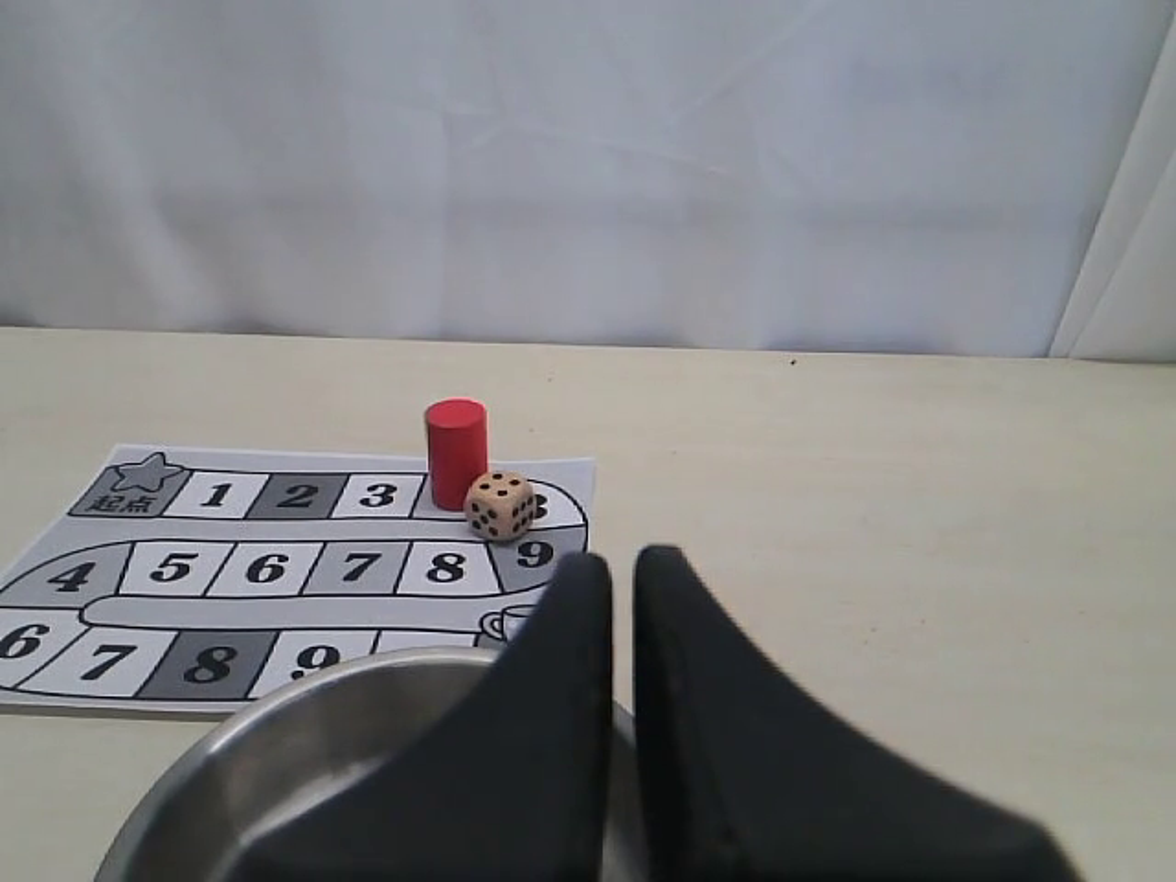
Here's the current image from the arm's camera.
Question: how wide the beige die at [500, 500] is (centimetres)? Digits only.
Answer: 3.8

Question: Let me check the distance from the board at [203, 579] to the beige die at [500, 500]. Answer in centimetres. Digits only.
Answer: 15.4

